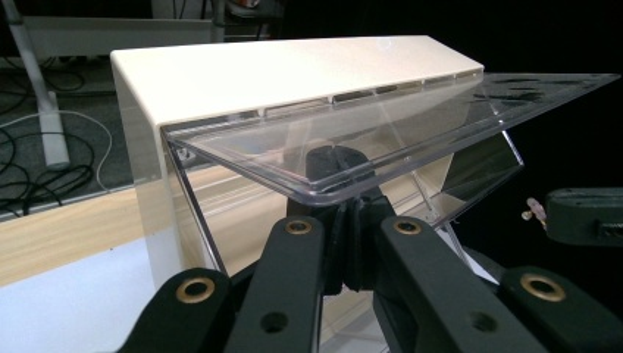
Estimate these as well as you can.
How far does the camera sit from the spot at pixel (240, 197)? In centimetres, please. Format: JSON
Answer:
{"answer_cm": 26.1}
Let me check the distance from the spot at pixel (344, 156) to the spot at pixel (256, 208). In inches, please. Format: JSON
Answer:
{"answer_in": 7.0}
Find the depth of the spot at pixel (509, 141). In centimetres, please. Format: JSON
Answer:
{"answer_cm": 25.9}
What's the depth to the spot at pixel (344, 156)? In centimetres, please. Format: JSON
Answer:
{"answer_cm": 9.2}
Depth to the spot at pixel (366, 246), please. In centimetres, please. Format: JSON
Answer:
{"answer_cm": 8.5}
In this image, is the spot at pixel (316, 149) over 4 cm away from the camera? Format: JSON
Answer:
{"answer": true}
